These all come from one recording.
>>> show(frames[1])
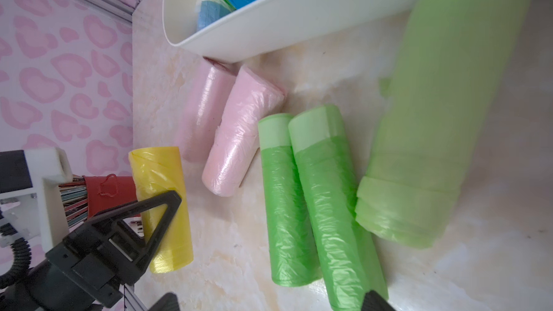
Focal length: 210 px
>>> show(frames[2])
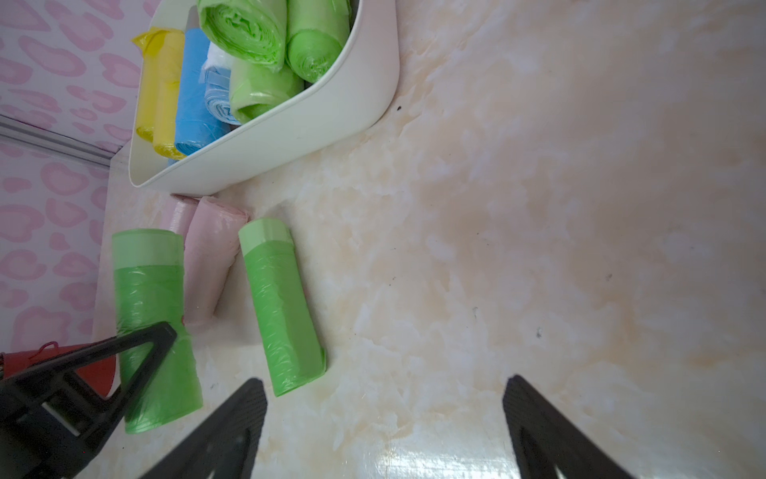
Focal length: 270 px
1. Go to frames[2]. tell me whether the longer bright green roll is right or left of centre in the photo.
Left.
